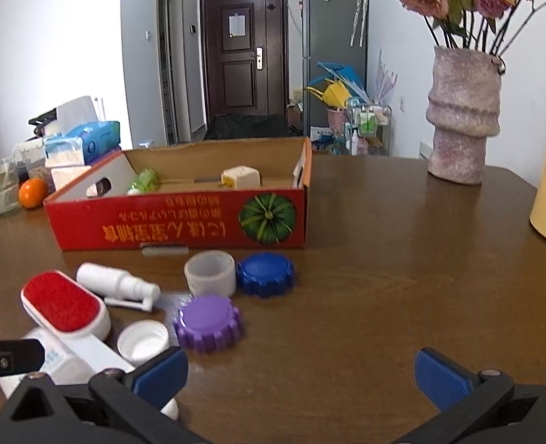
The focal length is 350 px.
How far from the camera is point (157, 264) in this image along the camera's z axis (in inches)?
14.32

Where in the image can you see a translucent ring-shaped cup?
(210, 274)

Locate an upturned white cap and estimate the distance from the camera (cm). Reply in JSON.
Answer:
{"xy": [143, 342], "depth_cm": 23.8}

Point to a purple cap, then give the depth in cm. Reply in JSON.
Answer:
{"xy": [208, 323], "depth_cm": 25.3}

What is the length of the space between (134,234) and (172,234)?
50mm

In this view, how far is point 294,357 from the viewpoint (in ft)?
0.78

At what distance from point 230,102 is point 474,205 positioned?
182.34 inches

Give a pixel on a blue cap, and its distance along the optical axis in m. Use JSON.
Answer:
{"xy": [265, 274], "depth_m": 0.306}

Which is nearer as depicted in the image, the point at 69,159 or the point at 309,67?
the point at 69,159

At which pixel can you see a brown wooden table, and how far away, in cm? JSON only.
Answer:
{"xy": [396, 234], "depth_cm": 39.5}

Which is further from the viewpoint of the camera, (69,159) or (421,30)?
(421,30)

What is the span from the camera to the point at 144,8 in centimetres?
270.3

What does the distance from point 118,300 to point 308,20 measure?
303.6 centimetres

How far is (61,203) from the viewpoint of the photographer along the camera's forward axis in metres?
0.37

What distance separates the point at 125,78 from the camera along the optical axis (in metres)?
2.57

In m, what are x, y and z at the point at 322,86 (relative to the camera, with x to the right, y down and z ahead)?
(0.390, -1.142, 2.756)

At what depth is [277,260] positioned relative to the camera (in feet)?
1.07

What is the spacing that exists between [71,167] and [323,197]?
0.45 metres

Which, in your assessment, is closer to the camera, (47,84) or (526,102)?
(526,102)

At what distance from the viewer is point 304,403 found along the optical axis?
20.1cm

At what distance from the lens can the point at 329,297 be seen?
0.30 metres

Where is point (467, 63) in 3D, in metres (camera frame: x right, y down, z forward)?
(0.301, -0.267, 0.457)
